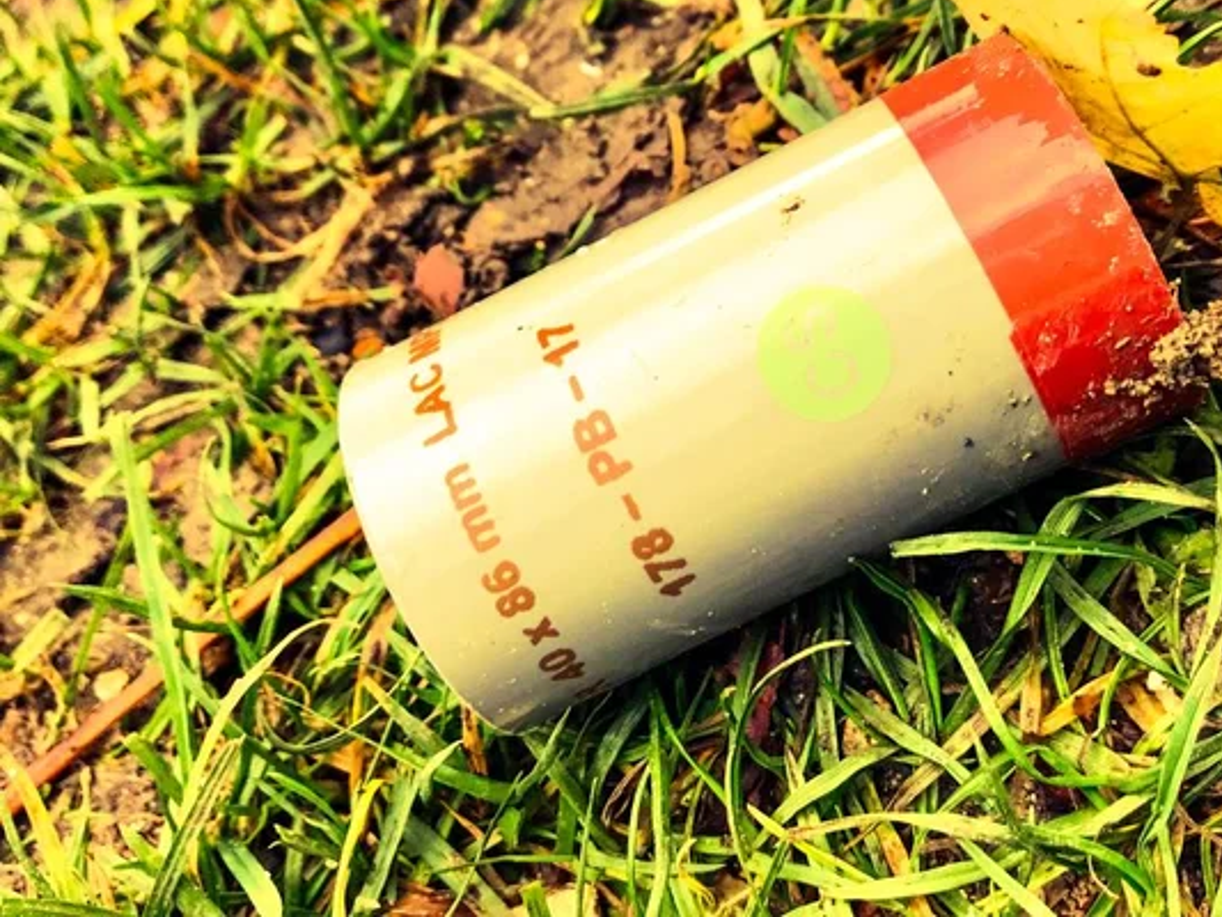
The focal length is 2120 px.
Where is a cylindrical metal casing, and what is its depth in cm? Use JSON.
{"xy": [760, 390], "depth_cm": 20.5}
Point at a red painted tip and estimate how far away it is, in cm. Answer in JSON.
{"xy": [1048, 239], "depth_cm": 20.1}
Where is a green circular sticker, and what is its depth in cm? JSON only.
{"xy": [824, 354], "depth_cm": 20.5}
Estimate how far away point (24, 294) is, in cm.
27.2
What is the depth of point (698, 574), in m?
0.211
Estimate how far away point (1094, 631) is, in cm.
22.5
